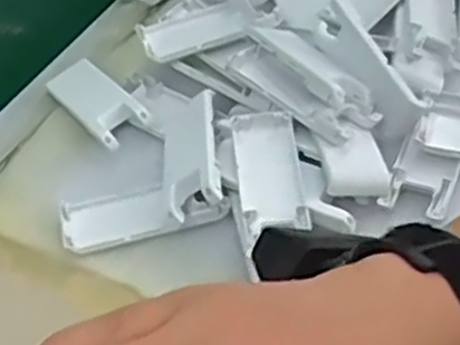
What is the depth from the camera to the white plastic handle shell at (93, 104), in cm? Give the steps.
Edge pixels: (48, 81), (116, 148)
Actual span parallel to the image plane ≈ 7.0 cm
Apparent span = √((116 - 48)² + (148 - 81)²) = 95 px
Focal length ≈ 780 px
Depth = focal length · actual span / apparent span = 780 · 7.0 / 95 = 57.5 cm
